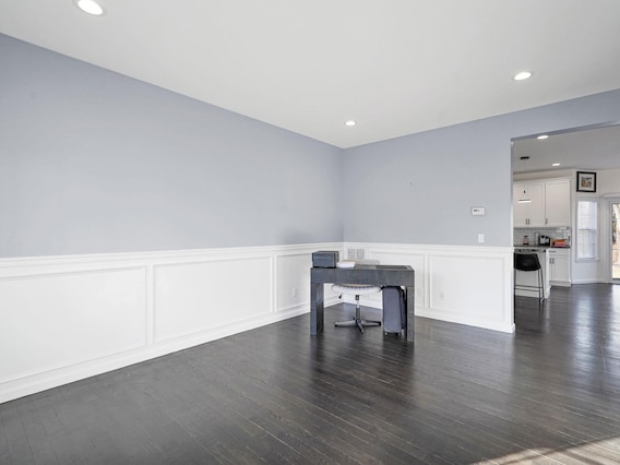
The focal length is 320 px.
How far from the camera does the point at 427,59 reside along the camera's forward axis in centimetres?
256

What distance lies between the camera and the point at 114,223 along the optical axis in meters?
2.83

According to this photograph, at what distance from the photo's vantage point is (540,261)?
18.6ft

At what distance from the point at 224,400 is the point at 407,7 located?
2899 millimetres

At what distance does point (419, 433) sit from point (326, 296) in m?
3.21

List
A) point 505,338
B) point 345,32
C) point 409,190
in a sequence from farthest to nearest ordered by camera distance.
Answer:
1. point 409,190
2. point 505,338
3. point 345,32

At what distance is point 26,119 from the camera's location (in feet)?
7.87

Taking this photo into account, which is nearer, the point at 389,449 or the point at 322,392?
the point at 389,449

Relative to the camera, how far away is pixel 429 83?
2975 millimetres

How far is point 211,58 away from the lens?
8.52 ft

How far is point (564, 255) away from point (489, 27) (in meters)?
6.52

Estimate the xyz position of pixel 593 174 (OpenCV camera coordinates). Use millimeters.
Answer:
(6491, -1332, 7171)

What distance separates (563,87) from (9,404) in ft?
17.5

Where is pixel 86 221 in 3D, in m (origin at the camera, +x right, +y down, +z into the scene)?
(-1.85, -0.09, 2.68)

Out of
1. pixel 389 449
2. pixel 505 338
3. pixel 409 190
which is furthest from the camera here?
pixel 409 190

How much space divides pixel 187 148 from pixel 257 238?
1.32m

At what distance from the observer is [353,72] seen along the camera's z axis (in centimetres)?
280

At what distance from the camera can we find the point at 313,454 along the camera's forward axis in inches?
67.9

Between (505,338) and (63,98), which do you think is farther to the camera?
(505,338)

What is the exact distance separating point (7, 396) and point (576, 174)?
9.76 metres

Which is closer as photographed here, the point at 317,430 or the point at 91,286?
the point at 317,430

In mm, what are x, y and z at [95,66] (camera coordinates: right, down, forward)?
(-1807, -1402, 2717)

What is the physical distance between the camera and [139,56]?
2.57 metres
